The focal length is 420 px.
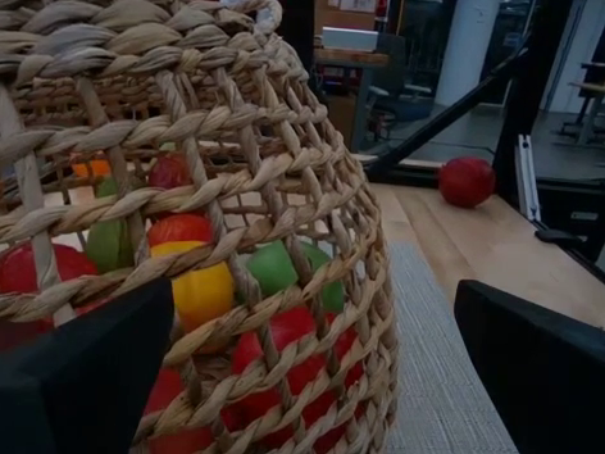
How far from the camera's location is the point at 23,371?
0.188 ft

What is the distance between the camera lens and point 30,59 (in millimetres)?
94

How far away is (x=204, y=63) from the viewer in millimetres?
115

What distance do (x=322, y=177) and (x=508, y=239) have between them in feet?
1.736

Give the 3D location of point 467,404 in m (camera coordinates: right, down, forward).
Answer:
(0.118, 0.128, 0.301)

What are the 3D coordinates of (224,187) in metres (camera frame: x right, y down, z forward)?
(-0.020, -0.010, 0.107)

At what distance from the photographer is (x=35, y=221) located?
0.089 meters

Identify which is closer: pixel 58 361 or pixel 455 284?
pixel 58 361

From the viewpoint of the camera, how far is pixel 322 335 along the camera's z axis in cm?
12.4

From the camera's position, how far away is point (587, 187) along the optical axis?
2.536ft

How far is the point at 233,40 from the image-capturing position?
125mm

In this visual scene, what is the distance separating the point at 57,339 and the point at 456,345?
1.148 feet

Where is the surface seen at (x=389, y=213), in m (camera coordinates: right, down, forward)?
(0.127, -0.020, 0.619)

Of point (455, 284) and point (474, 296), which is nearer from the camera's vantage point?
point (474, 296)

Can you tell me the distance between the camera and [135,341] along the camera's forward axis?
82 millimetres

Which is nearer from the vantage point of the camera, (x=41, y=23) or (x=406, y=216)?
(x=41, y=23)

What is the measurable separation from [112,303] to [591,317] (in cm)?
48.5

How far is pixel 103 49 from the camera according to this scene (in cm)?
10.1

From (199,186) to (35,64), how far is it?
0.155 feet

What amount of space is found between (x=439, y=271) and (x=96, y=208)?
0.438 metres

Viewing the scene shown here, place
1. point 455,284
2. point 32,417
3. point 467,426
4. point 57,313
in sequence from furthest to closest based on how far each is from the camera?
point 455,284 → point 467,426 → point 57,313 → point 32,417

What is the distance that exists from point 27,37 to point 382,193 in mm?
638

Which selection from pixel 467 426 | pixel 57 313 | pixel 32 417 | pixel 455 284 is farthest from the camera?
pixel 455 284
